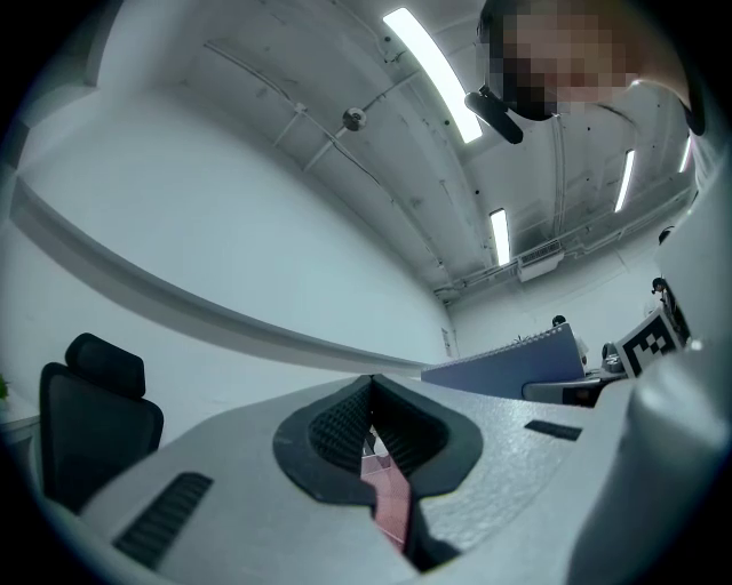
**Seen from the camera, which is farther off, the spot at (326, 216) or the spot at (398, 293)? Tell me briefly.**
The spot at (398, 293) is deeper.

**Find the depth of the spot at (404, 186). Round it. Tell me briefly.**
I'd say 7 feet.

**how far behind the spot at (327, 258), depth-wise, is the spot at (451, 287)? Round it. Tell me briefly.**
by 7 feet

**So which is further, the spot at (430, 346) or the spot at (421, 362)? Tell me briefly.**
The spot at (430, 346) is further.

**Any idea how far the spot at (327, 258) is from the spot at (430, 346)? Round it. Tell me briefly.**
6 feet

